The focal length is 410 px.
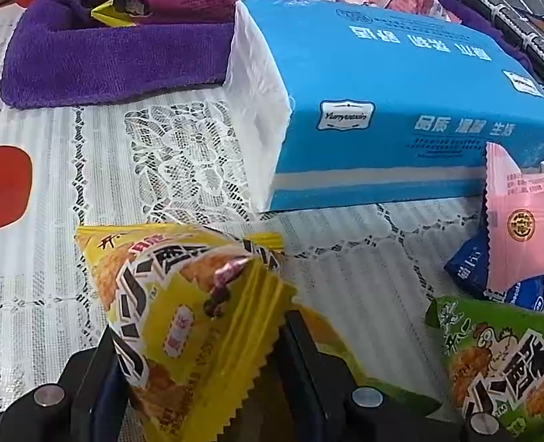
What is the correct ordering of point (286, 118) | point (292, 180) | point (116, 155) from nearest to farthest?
point (286, 118)
point (292, 180)
point (116, 155)

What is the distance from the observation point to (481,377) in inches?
4.25

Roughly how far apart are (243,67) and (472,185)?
0.397 feet

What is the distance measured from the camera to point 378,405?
7.4cm

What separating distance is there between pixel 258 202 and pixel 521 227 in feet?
0.337

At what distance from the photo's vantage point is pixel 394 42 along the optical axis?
150 mm

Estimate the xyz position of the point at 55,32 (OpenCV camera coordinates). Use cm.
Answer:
(-10.2, -9.3, 16.2)

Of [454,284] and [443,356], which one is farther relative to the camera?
[454,284]

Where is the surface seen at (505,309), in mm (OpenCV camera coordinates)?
(77, 28, 115)

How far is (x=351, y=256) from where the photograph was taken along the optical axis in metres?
0.155

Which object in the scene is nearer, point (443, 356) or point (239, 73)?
point (443, 356)

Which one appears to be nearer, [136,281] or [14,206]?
[136,281]

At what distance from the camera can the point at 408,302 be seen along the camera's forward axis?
0.146 m

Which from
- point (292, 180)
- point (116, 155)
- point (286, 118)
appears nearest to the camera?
point (286, 118)

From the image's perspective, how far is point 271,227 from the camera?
157mm

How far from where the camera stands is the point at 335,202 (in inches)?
6.52

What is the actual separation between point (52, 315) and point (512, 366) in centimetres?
14.5

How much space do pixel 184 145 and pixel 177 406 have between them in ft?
0.405

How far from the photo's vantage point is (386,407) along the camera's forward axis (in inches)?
2.89

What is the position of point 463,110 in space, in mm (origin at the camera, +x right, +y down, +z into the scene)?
(74, -41, 138)

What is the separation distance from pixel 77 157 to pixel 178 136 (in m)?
0.047

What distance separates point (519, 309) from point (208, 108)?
0.164 meters

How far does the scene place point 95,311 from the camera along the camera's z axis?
122 mm
